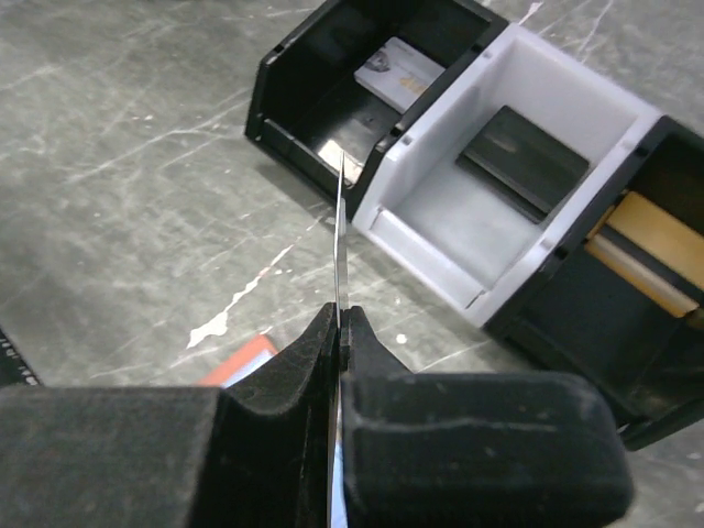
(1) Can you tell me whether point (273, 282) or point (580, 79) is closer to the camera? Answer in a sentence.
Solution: In this photo, of point (273, 282) and point (580, 79), the one closer to the camera is point (580, 79).
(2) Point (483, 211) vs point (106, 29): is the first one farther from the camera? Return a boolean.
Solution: False
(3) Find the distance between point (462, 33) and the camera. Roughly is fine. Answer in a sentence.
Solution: The z-distance from the camera to point (462, 33) is 339mm.
